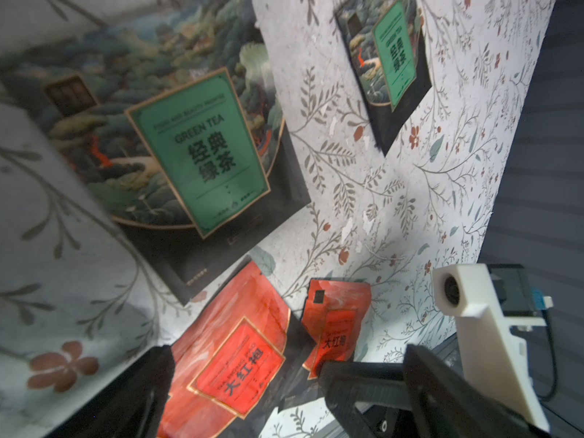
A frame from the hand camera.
Q: Looking from the camera, how much further away is the spot at (391,20) than the spot at (18,29), in cm? Digits only.
A: 9
